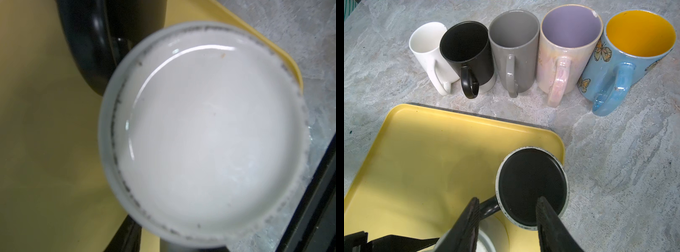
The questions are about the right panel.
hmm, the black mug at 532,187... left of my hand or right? Right
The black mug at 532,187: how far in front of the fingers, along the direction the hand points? 0.046m
